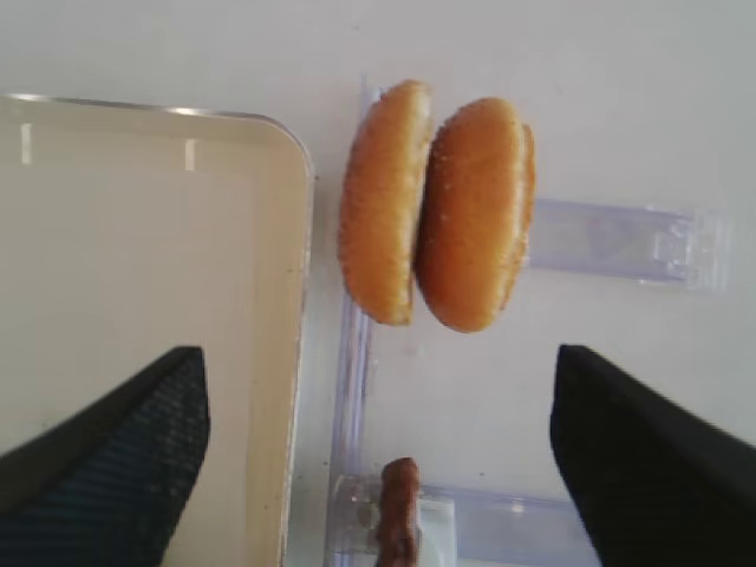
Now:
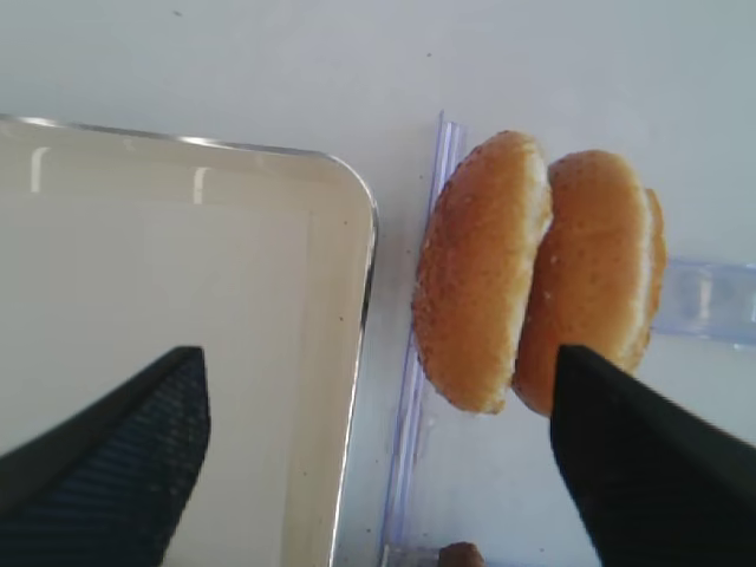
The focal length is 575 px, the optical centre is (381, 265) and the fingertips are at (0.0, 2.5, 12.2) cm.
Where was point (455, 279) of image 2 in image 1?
[358, 200]
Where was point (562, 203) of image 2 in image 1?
[455, 140]
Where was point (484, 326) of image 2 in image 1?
[381, 235]
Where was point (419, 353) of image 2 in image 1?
[343, 277]
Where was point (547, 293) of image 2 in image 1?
[443, 215]
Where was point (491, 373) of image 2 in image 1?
[391, 276]
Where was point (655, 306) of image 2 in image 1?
[527, 220]
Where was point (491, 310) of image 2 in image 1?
[385, 220]
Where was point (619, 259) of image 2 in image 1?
[496, 180]
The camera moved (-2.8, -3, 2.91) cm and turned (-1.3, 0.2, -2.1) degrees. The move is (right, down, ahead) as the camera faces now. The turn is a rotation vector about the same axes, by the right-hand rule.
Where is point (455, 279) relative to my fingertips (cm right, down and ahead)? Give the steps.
Same point in image 1: (358, 200)
Lens distortion: small
With the camera's turn undone = (358, 200) rotated by (1.3, -0.2, 2.1) degrees = (359, 186)
Shift in x = 359 - 455 = -96 px
Pixels from centre = 359 - 381 = -22 px
Depth = (focal length × move right - pixels from centre × move ahead) / shift = (575 × (-2.8) - (-22) × 2.91) / (-96) = (-1610 - (-64.02)) / (-96) = -1545.98 / (-96) = 16.1 cm
Right of the camera = (x - centre x) × depth / focal length = (455 - 381) × 16.1 / 575 = 2.1 cm
Down from the camera = (y - centre y) × depth / focal length = (279 - 265) × 16.1 / 575 = 0.4 cm
Offset = (right, down, depth) - fingertips = (2.1, 0.4, 16.1) - (0.0, 2.5, 12.2) = (2.1, -2.1, 3.9) cm
Between the fingers? no
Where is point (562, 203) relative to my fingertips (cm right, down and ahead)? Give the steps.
Same point in image 1: (455, 140)
Lens distortion: small
With the camera's turn undone = (455, 140) rotated by (1.3, -0.2, 2.1) degrees = (458, 129)
Shift in x = 458 - 562 = -104 px
Pixels from centre = 458 - 381 = 77 px
Depth = (focal length × move right - pixels from centre × move ahead) / shift = (575 × (-2.8) - 77 × 2.91) / (-104) = (-1610 - 224.07) / (-104) = -1834.07 / (-104) = 17.6 cm
Right of the camera = (x - centre x) × depth / focal length = (562 - 381) × 17.6 / 575 = 5.5 cm
Down from the camera = (y - centre y) × depth / focal length = (203 - 265) × 17.6 / 575 = -1.9 cm
Offset = (right, down, depth) - fingertips = (5.5, -1.9, 17.6) - (0.0, 2.5, 12.2) = (5.5, -4.4, 5.4) cm
Between the fingers? no
